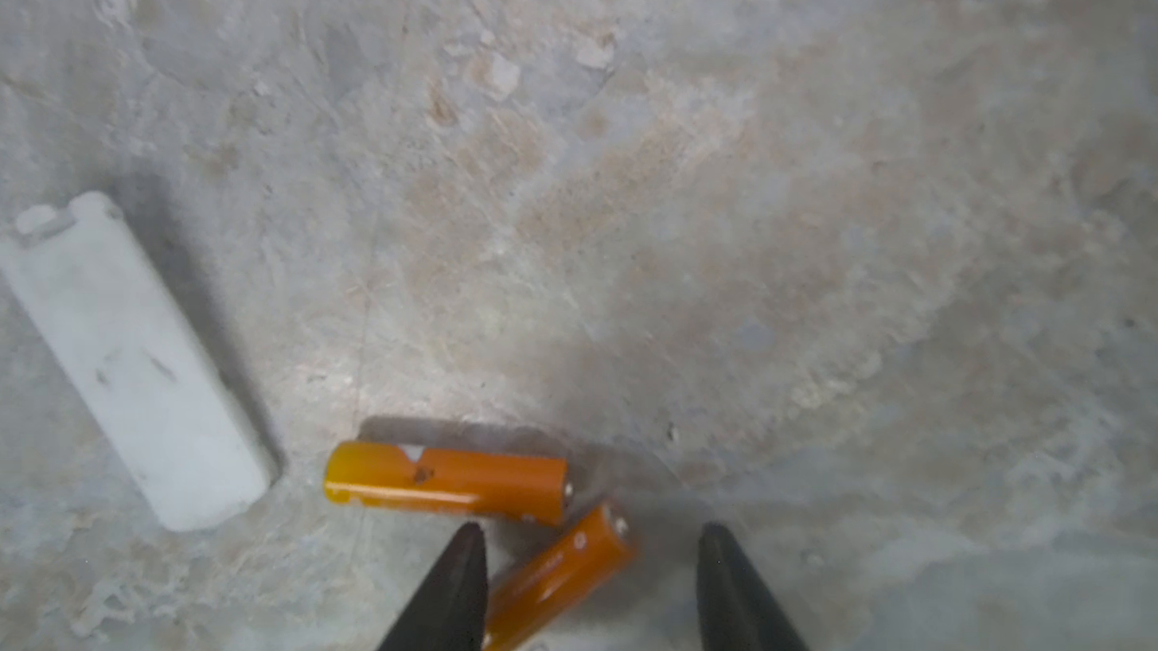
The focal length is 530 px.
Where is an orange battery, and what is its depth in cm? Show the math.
Position in the image: (391, 476)
Endpoints: (327, 468), (571, 493)
Span in the image = √((571 - 327)² + (493 - 468)²) = 245 px
True span ≈ 4.5 cm
Distance from the camera = focal length · true span / span in the image = 530 · 4.5 / 245 = 9.7 cm
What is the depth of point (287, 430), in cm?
10.4
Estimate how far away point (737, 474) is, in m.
0.10
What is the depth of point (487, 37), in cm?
9.1
